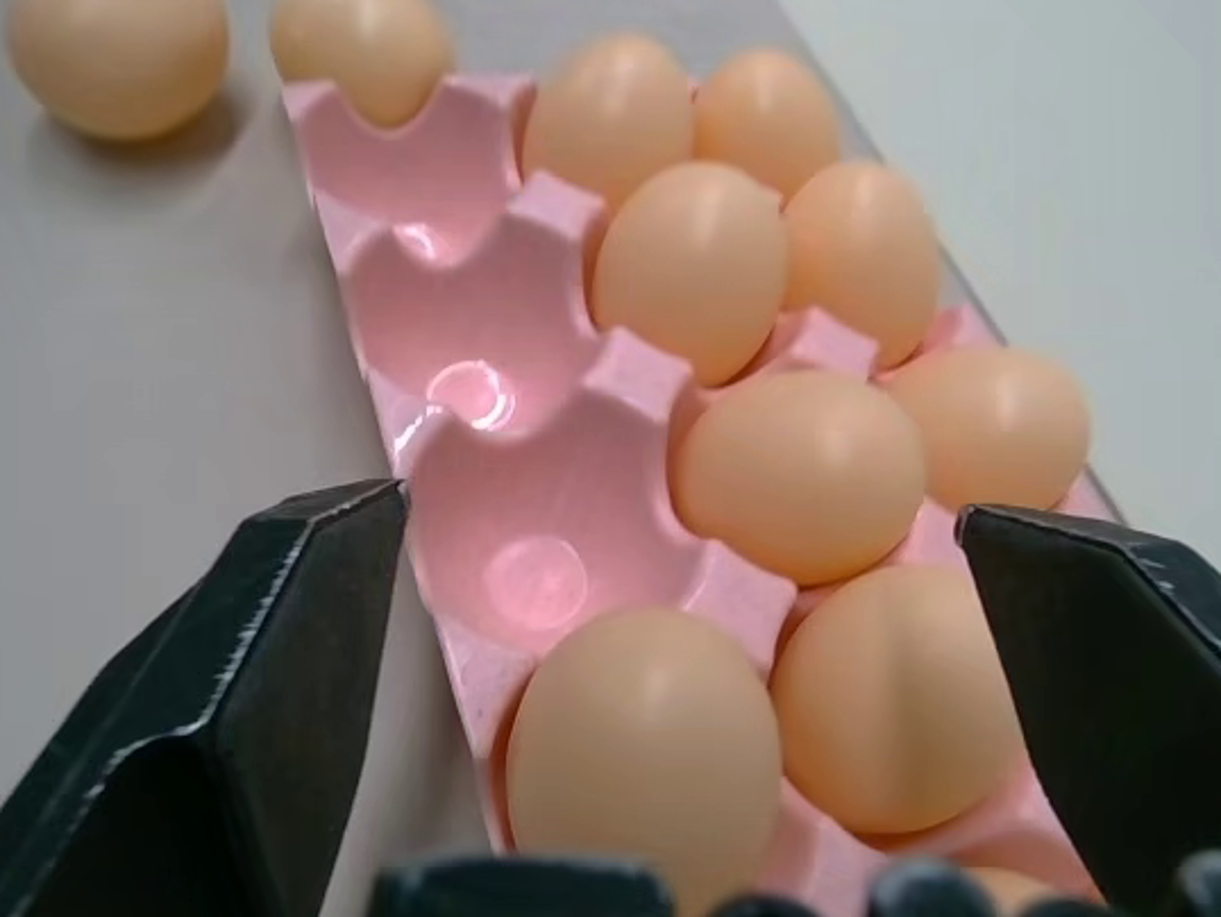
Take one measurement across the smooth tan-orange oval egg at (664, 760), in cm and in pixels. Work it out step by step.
Actual size ≈ 3.9 cm
Edges: (527, 692), (775, 815)
Size in pixels = √((775 - 527)² + (815 - 692)²) = 277 px
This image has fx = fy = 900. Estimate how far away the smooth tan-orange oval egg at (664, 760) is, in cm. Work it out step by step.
Distance from the camera = focal length × actual size / size in pixels = 900 × 3.9 / 277 = 12.7 cm
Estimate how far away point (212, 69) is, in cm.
20.5
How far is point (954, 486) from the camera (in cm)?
17.6
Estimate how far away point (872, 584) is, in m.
0.147
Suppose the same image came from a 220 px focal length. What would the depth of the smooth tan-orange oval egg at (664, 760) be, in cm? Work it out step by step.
Distance from the camera = focal length × actual size / size in pixels = 220 × 3.9 / 277 = 3.1 cm
